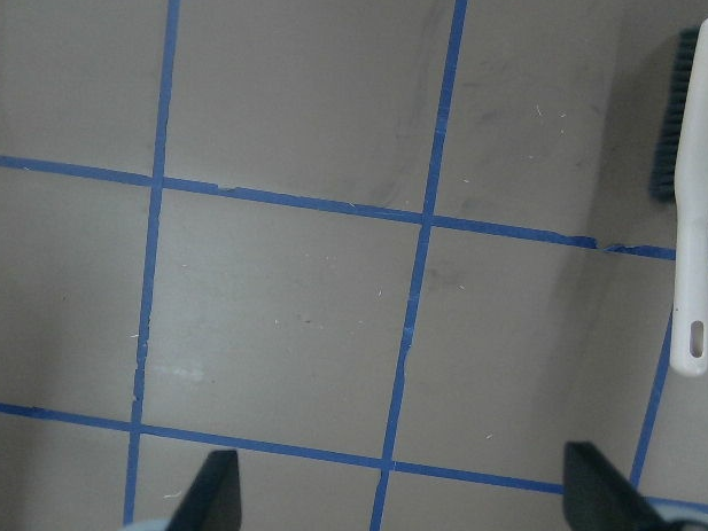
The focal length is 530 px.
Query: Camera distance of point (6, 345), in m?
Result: 0.508 m
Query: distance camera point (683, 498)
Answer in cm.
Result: 50.8 cm
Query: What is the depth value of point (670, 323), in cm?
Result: 48.2 cm
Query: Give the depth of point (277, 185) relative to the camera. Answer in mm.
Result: 476 mm
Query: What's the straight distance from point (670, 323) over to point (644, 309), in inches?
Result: 1.1 in
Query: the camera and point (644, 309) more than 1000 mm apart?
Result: nope
